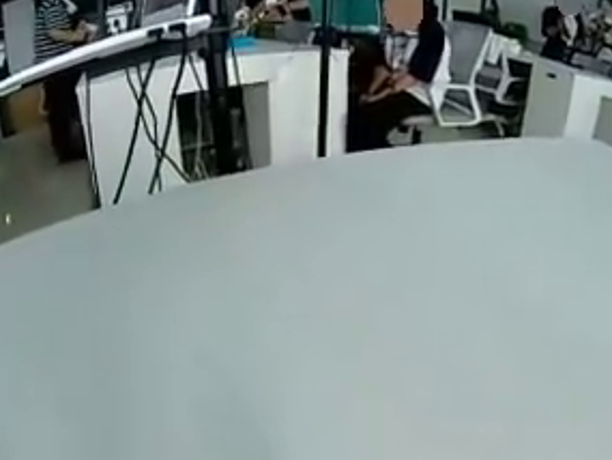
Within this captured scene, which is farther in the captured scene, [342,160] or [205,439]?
[342,160]

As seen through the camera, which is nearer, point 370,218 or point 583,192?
point 370,218

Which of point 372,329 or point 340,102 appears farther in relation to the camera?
point 340,102

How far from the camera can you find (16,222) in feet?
7.707

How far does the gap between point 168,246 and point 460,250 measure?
0.773ft

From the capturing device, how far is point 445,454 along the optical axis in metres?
0.182

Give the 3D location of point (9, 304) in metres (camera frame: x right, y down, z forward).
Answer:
(-0.234, 0.044, 0.300)

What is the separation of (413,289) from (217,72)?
54.2 cm

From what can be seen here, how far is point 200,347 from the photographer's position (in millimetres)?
252

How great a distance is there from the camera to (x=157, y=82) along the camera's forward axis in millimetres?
1810

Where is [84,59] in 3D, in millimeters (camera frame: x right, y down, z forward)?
(-238, -201, 434)

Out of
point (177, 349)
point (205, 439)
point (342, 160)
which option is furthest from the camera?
point (342, 160)

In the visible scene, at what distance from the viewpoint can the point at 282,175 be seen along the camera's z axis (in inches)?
19.52

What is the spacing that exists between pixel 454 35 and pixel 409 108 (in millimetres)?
589

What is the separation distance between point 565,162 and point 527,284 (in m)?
0.402

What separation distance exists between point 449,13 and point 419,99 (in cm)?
327.2

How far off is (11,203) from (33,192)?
0.558ft

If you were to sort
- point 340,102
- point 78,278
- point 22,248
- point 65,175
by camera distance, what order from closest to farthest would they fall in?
point 78,278 < point 22,248 < point 340,102 < point 65,175

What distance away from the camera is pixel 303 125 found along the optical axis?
203.2cm

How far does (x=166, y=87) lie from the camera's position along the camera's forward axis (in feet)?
5.997

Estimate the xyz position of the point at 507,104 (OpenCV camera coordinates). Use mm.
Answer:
(1593, -1101, 3367)

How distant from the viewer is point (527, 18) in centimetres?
426.2

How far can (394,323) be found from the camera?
26.9cm
